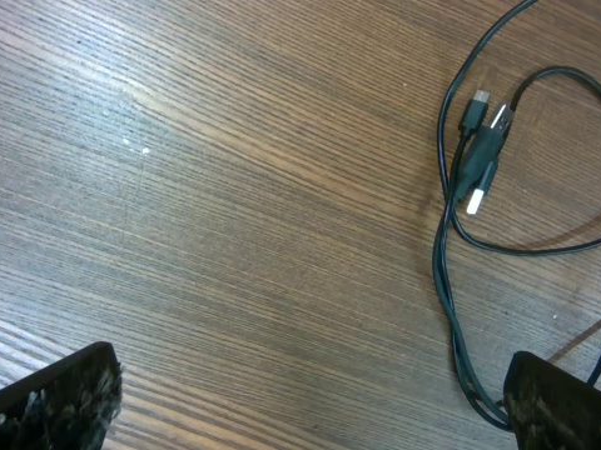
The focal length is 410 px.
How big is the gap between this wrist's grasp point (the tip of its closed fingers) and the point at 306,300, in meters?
0.120

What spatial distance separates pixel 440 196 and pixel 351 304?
0.075 metres

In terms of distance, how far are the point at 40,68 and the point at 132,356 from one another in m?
0.149

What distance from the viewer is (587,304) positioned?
0.225m

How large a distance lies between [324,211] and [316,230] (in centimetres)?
1.1

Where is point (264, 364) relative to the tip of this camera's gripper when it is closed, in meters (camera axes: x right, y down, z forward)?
(-0.022, 0.040, 0.121)

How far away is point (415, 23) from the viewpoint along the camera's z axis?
0.209m

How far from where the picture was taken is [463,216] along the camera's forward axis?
21.7 cm

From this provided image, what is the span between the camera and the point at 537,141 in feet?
0.711

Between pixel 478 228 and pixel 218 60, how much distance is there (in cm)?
16.3

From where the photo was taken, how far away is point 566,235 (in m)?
0.222

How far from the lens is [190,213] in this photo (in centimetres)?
20.8

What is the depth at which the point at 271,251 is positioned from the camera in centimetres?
21.2

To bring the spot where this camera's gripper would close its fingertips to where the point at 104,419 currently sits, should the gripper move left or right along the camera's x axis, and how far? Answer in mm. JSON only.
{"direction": "left", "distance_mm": 47}

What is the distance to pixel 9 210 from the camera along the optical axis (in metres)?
0.203

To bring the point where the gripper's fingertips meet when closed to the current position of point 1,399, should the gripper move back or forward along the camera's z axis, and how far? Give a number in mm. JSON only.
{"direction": "back", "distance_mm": 28}

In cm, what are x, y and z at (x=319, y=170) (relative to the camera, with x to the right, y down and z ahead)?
(1.0, -2.8, 21.1)

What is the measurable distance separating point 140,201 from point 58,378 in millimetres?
141

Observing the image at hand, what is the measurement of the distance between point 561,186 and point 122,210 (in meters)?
0.236

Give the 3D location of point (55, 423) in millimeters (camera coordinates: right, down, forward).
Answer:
(-45, 36, 76)

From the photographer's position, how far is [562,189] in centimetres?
22.0

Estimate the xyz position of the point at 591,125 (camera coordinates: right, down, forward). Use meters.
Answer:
(0.163, -0.056, 0.218)
